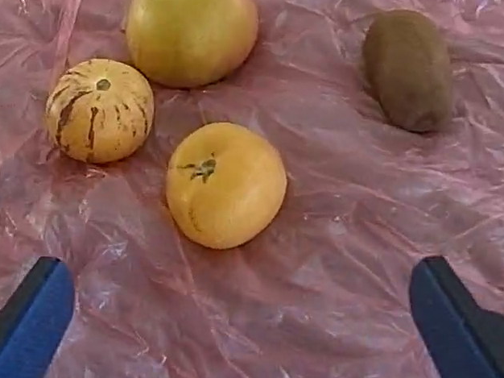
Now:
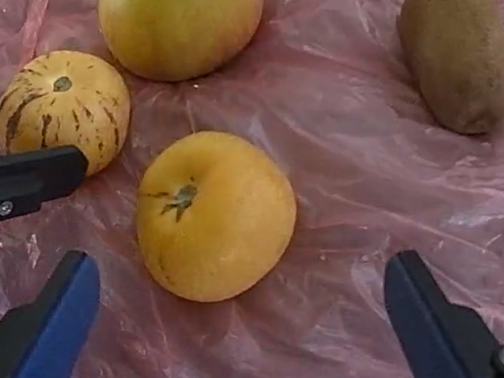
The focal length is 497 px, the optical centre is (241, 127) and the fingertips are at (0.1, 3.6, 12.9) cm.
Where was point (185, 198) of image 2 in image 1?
[208, 168]
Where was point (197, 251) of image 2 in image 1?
[218, 206]
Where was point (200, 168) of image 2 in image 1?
[217, 147]
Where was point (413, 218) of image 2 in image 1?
[373, 189]
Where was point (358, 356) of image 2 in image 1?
[334, 288]
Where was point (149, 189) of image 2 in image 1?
[179, 163]
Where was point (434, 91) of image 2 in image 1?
[390, 99]
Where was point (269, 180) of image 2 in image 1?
[268, 159]
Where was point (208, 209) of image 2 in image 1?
[225, 177]
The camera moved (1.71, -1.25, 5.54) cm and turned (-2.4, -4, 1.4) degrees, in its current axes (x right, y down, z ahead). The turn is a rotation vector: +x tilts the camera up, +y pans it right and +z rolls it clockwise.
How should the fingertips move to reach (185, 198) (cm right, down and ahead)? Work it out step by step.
Same point in image 1: (208, 168)
Lens distortion: small
Without the rotation = (208, 168) rotated by (2.4, 4, -1.4) degrees = (244, 147)
Shift in x = 244 - 185 = 59 px
Pixels from centre = 244 - 241 = 3 px
Depth = (focal length × move right - pixels from centre × move ahead) / shift = (497 × 1.71 - 3 × 5.54) / 59 = (849.87 - 16.62) / 59 = 833.25 / 59 = 14.1 cm
Right of the camera = (x - centre x) × depth / focal length = (185 - 241) × 14.1 / 497 = -1.6 cm
Down from the camera = (y - centre y) × depth / focal length = (198 - 127) × 14.1 / 497 = 2.0 cm
From the fingertips = (right, down, depth) - fingertips = (-1.6, 2.0, 14.1) - (0.1, 3.6, 12.9) = (-1.7, -1.6, 1.2) cm
If I closed now, would that point be between the fingertips? no
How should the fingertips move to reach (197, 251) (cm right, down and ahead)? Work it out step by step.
Same point in image 1: (218, 206)
Lens distortion: small
Without the rotation = (218, 206) rotated by (2.4, 4, -1.4) degrees = (254, 185)
Shift in y = 185 - 251 = -66 px
Pixels from centre = 185 - 127 = 58 px
Depth = (focal length × move down - pixels from centre × move ahead) / shift = (497 × (-1.25) - 58 × 5.54) / (-66) = (-621.25 - 321.32) / (-66) = -942.57 / (-66) = 14.3 cm
Right of the camera = (x - centre x) × depth / focal length = (197 - 241) × 14.3 / 497 = -1.3 cm
Down from the camera = (y - centre y) × depth / focal length = (251 - 127) × 14.3 / 497 = 3.6 cm
From the fingertips = (right, down, depth) - fingertips = (-1.3, 3.6, 14.3) - (0.1, 3.6, 12.9) = (-1.4, 0.0, 1.4) cm
If I closed now, would that point be between the fingertips? maybe
